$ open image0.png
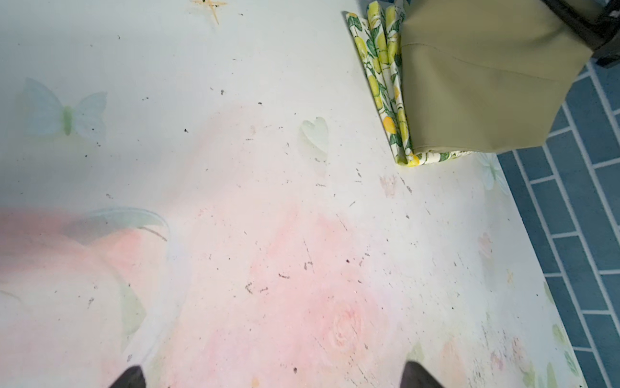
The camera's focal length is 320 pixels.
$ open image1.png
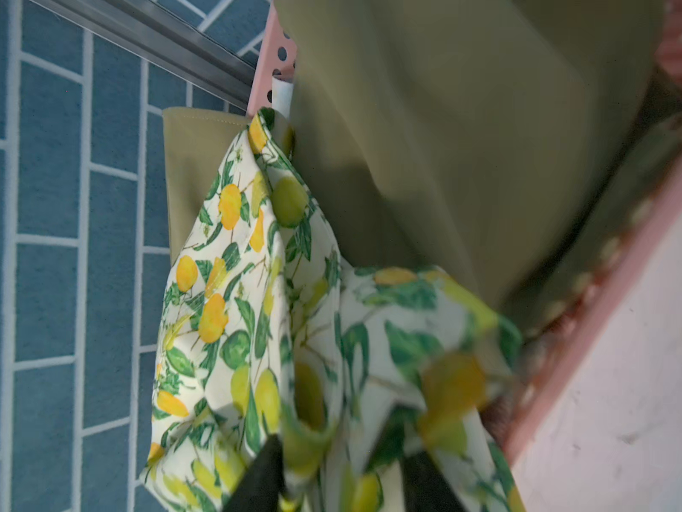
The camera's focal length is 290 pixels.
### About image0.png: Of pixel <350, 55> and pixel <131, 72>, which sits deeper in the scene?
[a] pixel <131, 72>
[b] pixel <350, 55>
[b] pixel <350, 55>

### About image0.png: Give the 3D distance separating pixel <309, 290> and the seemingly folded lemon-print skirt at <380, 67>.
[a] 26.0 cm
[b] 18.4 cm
[a] 26.0 cm

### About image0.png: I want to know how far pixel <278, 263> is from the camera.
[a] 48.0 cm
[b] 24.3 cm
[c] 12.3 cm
[b] 24.3 cm

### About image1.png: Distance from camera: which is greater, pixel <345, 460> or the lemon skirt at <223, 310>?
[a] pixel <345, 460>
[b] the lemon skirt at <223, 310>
[b] the lemon skirt at <223, 310>

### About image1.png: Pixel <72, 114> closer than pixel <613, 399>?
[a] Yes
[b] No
[b] No

